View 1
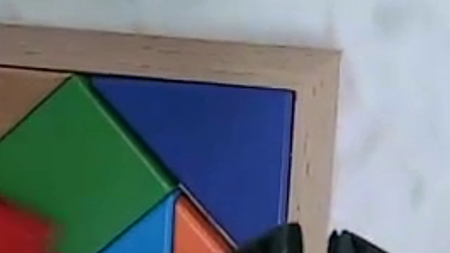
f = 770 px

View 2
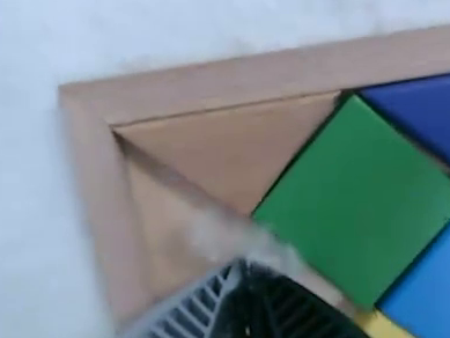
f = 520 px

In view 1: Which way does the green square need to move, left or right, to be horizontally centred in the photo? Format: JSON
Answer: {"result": "right"}
